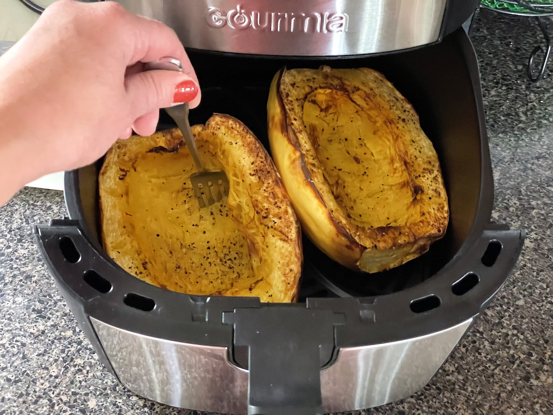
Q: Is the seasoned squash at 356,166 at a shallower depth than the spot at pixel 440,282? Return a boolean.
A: false
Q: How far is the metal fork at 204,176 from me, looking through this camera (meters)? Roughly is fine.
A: about 0.39 meters
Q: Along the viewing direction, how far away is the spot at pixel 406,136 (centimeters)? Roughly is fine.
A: about 40 centimeters
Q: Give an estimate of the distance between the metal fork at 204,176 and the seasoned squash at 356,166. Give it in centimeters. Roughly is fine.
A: about 9 centimeters
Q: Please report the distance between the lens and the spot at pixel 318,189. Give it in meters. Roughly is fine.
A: about 0.36 meters
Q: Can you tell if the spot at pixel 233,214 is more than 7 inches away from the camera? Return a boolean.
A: true
